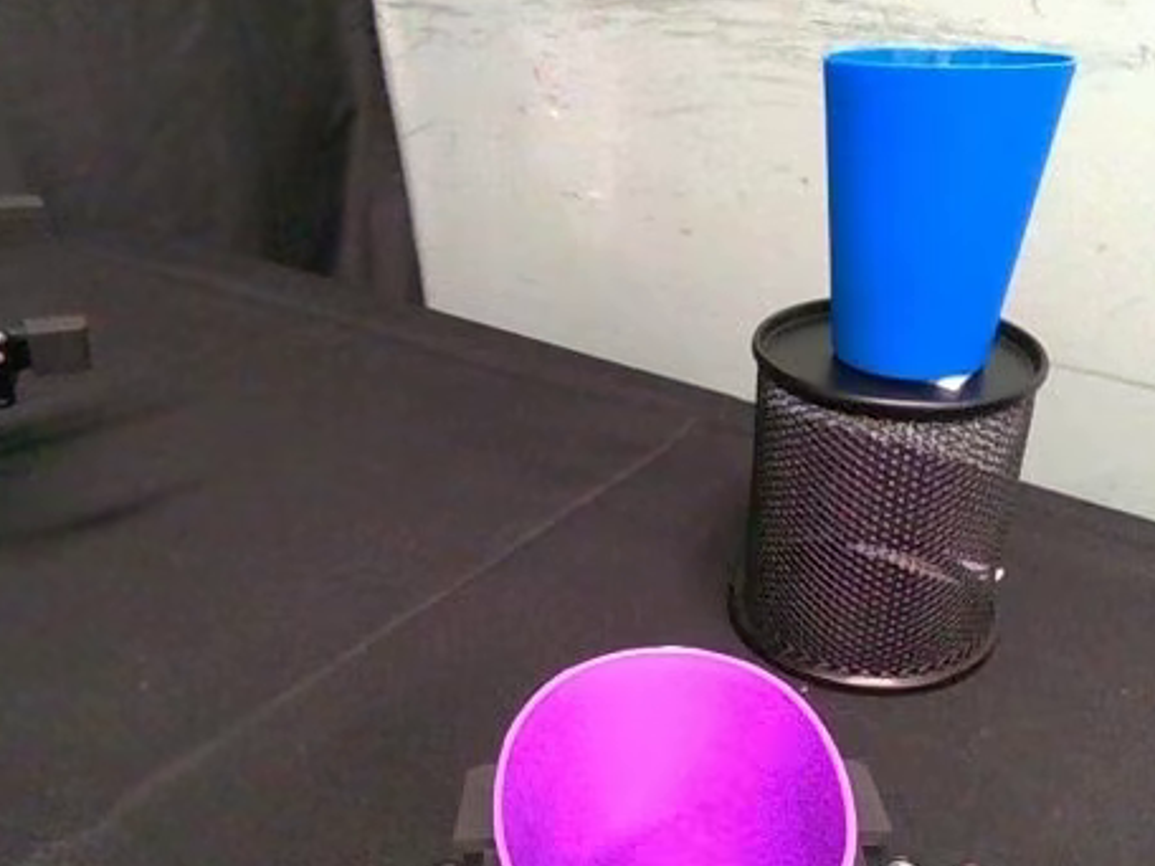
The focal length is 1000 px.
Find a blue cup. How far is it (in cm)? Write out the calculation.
Location: (943, 203)
Endpoints: (829, 217), (1029, 217)
Size in the image = 1029 - 829 = 200 px
Real size ≈ 5.1 cm
Depth = focal length · real size / size in the image = 1000 · 5.1 / 200 = 25.5 cm
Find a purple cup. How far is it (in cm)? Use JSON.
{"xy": [672, 849], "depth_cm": 17.5}
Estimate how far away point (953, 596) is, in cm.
29.6
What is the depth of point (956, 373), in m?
0.277
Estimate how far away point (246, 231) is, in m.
0.921
